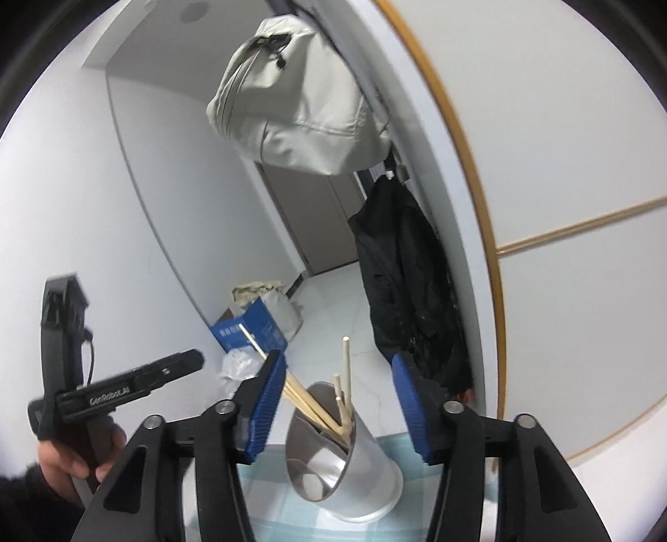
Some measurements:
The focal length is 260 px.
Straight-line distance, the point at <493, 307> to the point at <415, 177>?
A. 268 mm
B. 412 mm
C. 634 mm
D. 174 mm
A.
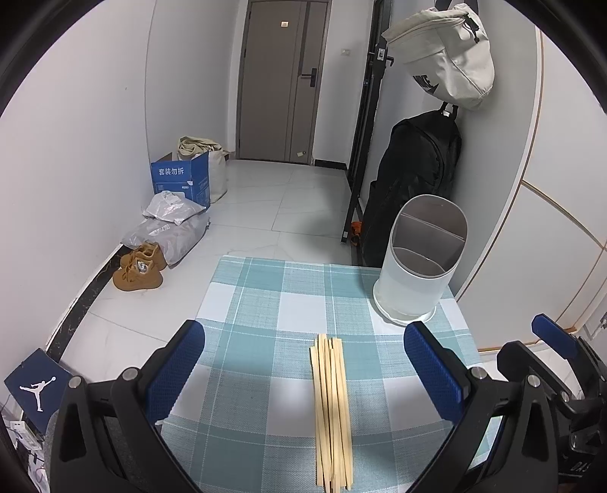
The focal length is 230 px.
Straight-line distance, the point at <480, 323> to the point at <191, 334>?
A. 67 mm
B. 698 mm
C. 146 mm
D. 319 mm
B.
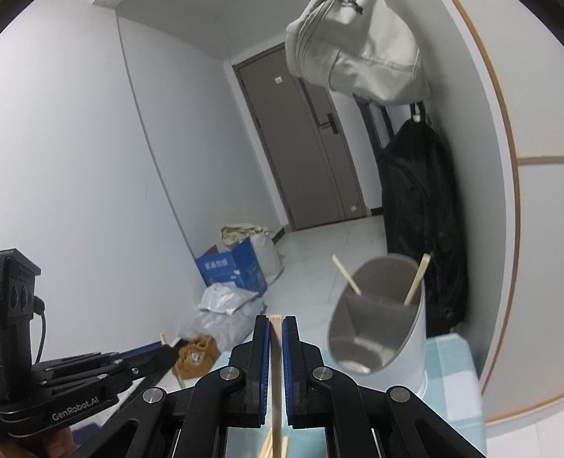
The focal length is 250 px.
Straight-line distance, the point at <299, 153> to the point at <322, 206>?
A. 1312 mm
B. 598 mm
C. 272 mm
B.
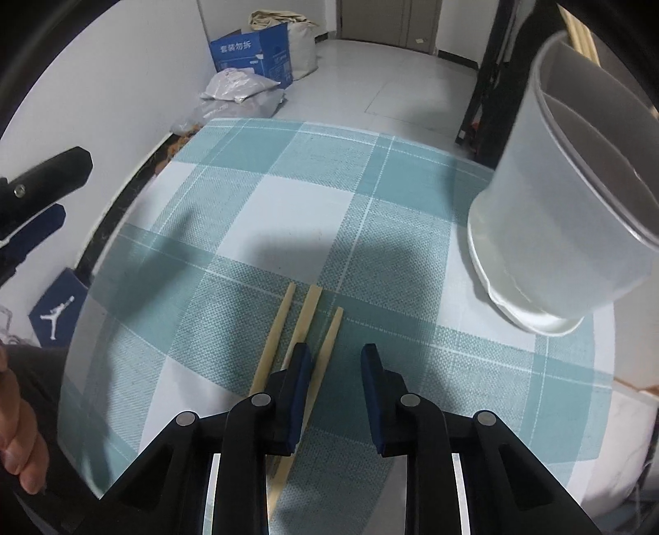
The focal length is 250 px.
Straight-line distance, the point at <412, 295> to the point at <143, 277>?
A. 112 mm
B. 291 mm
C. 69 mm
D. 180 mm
D.
